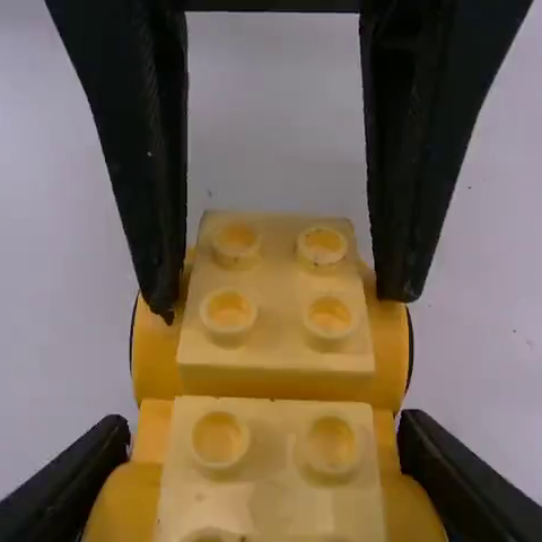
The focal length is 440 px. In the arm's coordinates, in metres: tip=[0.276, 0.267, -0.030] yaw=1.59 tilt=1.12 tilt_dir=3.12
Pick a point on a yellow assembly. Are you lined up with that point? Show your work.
Yellow assembly: pixel (278, 350)
Spot straight below the gripper: (268, 438)
Gap right in the image ~ -0.001 m
Gap up in the image ~ 0.003 m
Image right, in the arm's axes = (cos(yaw), sin(yaw)) = (cos(1.59), sin(1.59)) = (-0.019, 1.000)
Image up, in the arm's axes = (-sin(yaw), cos(yaw)) = (-1.000, -0.019)
Move = gap right * image right + gap up * image up = -0.001 * (-0.019, 1.000) + 0.003 * (-1.000, -0.019) = (-0.003, -0.001) m
Target = tip + move = (0.276, 0.267) + (-0.003, -0.001) = (0.273, 0.266) m
Length of the move = sqrt((-0.003)**2 + (-0.001)**2) = 0.003 m
Lined up (within 0.02 m)? 0.003 < 0.02, so yes
